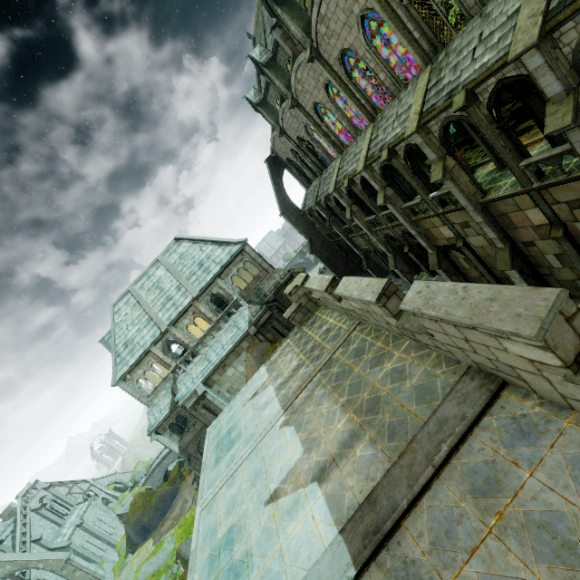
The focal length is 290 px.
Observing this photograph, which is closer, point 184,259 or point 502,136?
point 502,136

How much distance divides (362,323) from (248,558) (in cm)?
703

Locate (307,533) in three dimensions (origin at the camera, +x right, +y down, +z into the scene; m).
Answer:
(0.36, 4.92, 5.86)

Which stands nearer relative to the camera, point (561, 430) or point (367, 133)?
point (561, 430)

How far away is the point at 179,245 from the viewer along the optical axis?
103 ft

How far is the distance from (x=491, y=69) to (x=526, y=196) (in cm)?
613

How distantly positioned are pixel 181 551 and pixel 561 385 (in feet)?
71.2

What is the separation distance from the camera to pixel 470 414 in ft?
16.4

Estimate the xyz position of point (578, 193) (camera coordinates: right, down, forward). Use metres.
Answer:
(12.11, -4.05, 12.17)

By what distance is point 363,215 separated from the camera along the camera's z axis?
2752 centimetres

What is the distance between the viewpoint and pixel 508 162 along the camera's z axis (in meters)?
13.2

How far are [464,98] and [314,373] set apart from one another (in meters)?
12.8

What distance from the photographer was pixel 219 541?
7820 mm

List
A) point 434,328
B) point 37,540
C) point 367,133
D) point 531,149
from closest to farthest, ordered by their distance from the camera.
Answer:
point 434,328 → point 531,149 → point 367,133 → point 37,540

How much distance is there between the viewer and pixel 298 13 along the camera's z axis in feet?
62.3

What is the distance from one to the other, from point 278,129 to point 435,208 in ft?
66.3

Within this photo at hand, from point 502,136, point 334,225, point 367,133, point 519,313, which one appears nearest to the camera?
point 519,313

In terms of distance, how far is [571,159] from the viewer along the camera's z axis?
12500 millimetres

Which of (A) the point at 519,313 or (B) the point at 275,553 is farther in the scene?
(B) the point at 275,553

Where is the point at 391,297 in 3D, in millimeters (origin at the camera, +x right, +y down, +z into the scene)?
(2394, 183, 6871)

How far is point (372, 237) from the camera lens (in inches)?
1110

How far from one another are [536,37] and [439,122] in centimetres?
550

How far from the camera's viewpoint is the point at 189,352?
26.9 metres
